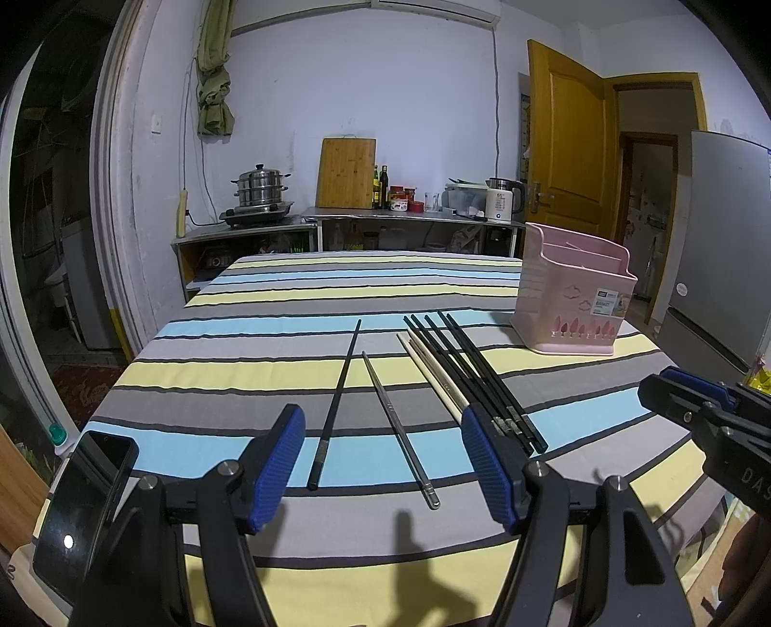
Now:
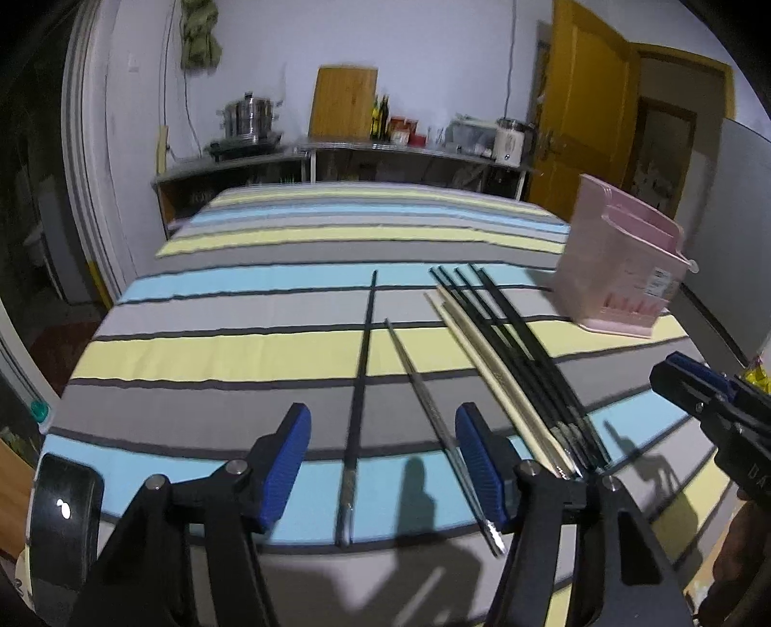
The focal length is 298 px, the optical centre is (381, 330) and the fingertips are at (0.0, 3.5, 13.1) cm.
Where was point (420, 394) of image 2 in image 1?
[382, 399]
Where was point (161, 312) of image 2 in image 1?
[192, 345]
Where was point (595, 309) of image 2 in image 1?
[546, 335]
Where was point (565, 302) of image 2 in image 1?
[521, 333]
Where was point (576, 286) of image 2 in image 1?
[530, 318]
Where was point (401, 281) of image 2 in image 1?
[379, 327]
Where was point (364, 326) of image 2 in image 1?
[346, 357]
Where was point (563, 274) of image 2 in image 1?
[520, 311]
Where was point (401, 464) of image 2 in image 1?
[362, 441]
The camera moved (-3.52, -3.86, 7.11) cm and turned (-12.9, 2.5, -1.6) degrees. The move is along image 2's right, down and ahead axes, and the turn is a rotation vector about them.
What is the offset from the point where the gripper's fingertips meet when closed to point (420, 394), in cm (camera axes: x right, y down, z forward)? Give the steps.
Same point in image 1: (382, 399)
Lens distortion: small
Corrected for the turn = (382, 399) rotated by (12.9, -2.5, 1.6) degrees = (368, 331)
Parallax in y = 331 - 394 = -63 px
Pixels from centre = 331 - 330 = 1 px
Depth = (focal length * move down - pixels from centre * move ahead) / parallax = (298 * (-3.86) - 1 * 7.11) / (-63) = (-1150.28 - 7.11) / (-63) = -1157.39 / (-63) = 18.4 cm
Right of the camera: about 2.5 cm
Down from the camera: about 4.1 cm
Offset = (right, down, depth) - fingertips = (2.5, 4.1, 18.4) - (0.0, 3.5, 13.1) = (2.5, 0.6, 5.3) cm
Between the fingers? no
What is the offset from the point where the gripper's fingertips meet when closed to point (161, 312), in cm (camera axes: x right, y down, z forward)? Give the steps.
Same point in image 1: (192, 345)
Lens distortion: too large to triangulate
Depth by eye: about 21.5 cm
Right of the camera: about -19.9 cm
Down from the camera: about -1.6 cm
Offset = (right, down, depth) - fingertips = (-19.9, -1.6, 21.5) - (0.0, 3.5, 13.1) = (-19.9, -5.1, 8.4) cm
Between the fingers? no
